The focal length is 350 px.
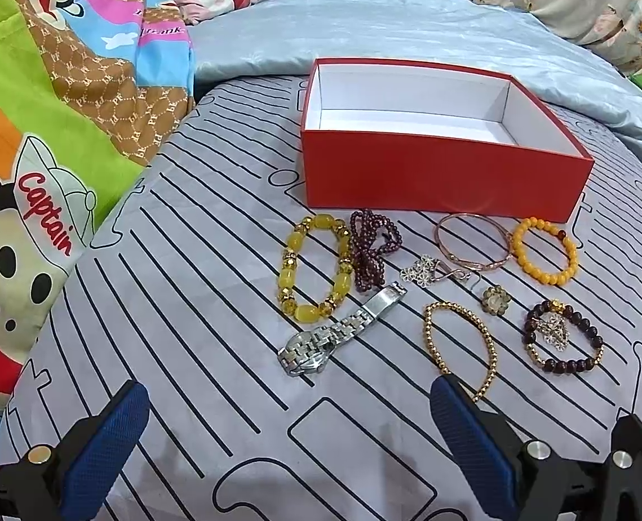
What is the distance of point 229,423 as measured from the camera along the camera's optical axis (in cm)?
15.8

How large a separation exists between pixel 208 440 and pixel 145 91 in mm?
488

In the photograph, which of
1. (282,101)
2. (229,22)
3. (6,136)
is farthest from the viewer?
(229,22)

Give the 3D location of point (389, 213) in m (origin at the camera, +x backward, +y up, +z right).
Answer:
(-0.256, 0.035, 0.051)

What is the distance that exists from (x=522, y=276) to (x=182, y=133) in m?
0.368

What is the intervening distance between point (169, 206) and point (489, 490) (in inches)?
11.11

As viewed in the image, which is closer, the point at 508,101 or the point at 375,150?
the point at 375,150

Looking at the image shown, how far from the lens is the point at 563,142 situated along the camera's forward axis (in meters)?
0.239

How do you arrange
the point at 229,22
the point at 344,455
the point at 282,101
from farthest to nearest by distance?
the point at 229,22
the point at 282,101
the point at 344,455

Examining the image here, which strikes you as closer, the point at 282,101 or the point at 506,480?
the point at 506,480

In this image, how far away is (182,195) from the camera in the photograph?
27.8 cm

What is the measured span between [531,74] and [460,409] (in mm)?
591

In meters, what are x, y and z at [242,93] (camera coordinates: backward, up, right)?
(-0.433, 0.234, -0.104)

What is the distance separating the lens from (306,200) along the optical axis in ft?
0.880

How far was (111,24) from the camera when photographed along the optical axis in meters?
0.420

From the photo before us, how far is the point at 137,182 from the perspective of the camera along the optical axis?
301mm

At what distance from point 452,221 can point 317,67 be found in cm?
21.5

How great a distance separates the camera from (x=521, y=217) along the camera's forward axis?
0.252 m

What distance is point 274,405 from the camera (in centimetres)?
16.5

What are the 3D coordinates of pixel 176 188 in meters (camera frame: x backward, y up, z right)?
(-0.284, 0.066, -0.127)

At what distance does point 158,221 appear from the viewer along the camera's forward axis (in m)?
0.256

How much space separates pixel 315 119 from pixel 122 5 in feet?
1.816

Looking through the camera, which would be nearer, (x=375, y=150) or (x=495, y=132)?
(x=375, y=150)
